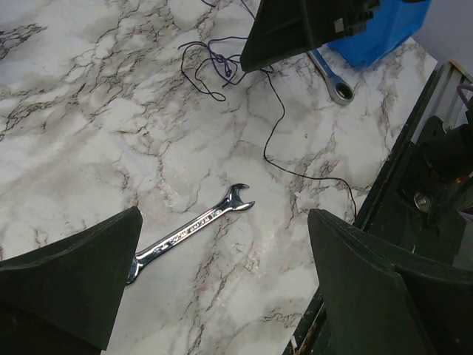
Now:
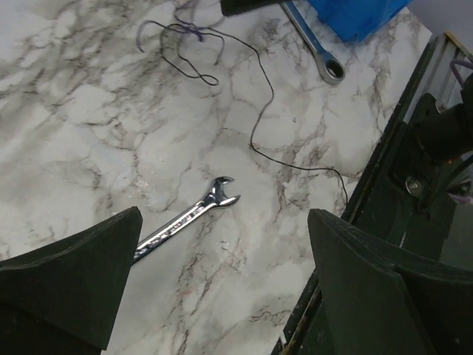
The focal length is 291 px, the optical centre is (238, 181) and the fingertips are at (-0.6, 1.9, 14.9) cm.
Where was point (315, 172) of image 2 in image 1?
[326, 184]
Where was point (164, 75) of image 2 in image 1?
[188, 92]
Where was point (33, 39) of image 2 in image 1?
[78, 59]
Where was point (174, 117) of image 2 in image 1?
[195, 129]
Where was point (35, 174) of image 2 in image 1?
[72, 173]
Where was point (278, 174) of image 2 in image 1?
[290, 184]
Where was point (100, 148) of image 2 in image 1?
[130, 153]
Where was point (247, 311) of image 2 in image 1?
[260, 311]
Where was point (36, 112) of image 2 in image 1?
[76, 120]
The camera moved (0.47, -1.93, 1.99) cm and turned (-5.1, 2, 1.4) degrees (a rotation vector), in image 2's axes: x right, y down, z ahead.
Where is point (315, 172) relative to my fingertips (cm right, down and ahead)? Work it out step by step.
In image 1: (326, 184)
Lens distortion: small
Without the rotation = (326, 184) rotated by (5.1, -2, -1.4) degrees = (315, 156)
Parallax in y = 156 - 172 = -16 px
Pixels from centre = 156 - 181 = -25 px
Depth = (focal length * move down - pixels from centre * move ahead) / parallax = (291 * (-1.93) - (-25) * 1.99) / (-16) = (-561.63 - (-49.75)) / (-16) = -511.88 / (-16) = 32.0 cm
Right of the camera ≈ 8.6 cm
Down from the camera ≈ -0.9 cm
Offset = (right, down, depth) - fingertips = (8.6, -0.9, 32.0) - (-0.6, 1.9, 14.9) = (9.2, -2.8, 17.1) cm
If I closed now, would that point be between the fingertips? no
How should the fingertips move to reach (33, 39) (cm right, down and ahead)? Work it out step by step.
In image 1: (78, 59)
Lens distortion: small
Without the rotation = (78, 59) rotated by (5.1, -2, -1.4) degrees = (54, 29)
Parallax in x = 54 - 33 = 21 px
Pixels from centre = 54 - 238 = -184 px
Depth = (focal length * move right - pixels from centre * move ahead) / parallax = (291 * 0.47 - (-184) * 1.99) / 21 = (136.77 - (-366.16)) / 21 = 502.93 / 21 = 23.9 cm
Right of the camera ≈ -17.1 cm
Down from the camera ≈ -11.8 cm
Offset = (right, down, depth) - fingertips = (-17.1, -11.8, 23.9) - (-0.6, 1.9, 14.9) = (-16.5, -13.7, 9.0) cm
If I closed now, would that point be between the fingertips? no
